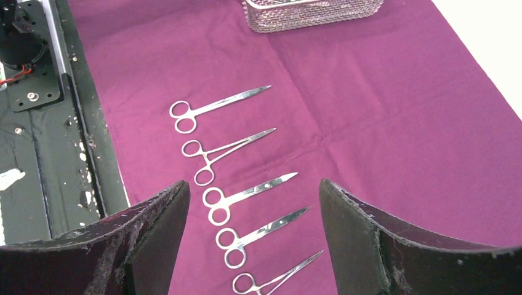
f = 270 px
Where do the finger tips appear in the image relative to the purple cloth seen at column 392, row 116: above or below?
below

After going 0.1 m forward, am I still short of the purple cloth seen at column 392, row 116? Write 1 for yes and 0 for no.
1

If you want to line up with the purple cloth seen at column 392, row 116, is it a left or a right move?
right

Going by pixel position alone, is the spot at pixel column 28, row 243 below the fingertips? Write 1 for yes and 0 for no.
1

